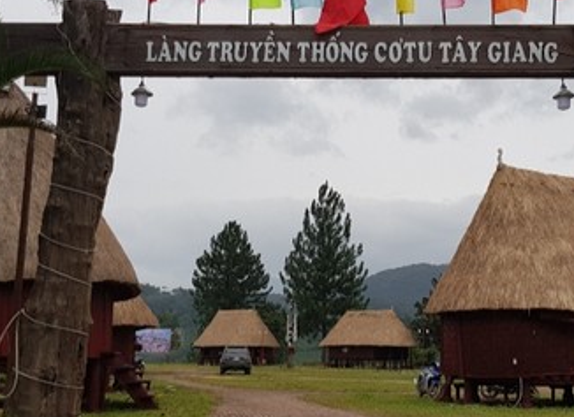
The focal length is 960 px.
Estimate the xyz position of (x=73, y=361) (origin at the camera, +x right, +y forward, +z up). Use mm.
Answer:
(-1940, 9029, -1396)

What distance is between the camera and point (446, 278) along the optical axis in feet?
77.7

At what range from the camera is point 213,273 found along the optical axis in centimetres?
7709

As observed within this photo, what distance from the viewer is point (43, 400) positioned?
350 inches

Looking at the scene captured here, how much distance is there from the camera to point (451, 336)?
910 inches

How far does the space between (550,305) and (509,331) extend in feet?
4.05

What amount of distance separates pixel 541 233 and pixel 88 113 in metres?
16.0

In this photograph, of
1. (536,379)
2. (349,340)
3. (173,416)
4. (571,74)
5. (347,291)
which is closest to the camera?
(571,74)

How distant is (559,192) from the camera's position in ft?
82.0

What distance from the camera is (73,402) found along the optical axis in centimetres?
910

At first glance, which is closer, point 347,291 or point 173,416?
point 173,416

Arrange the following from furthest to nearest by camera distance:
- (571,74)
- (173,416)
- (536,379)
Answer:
1. (536,379)
2. (173,416)
3. (571,74)

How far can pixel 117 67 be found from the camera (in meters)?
9.41

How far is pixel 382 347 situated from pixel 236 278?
73.4 ft

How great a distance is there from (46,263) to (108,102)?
1624 mm

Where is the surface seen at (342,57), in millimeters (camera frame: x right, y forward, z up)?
(535, 9182, 1452)

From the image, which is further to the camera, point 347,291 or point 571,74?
point 347,291

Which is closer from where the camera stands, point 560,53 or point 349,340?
point 560,53

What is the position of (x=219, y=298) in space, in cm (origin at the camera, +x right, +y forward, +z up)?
(-520, 7596, -699)

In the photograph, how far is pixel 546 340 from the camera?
21454 millimetres

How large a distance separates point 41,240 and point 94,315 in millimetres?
10559

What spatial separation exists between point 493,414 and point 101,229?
8.94 metres

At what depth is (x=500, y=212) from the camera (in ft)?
78.2
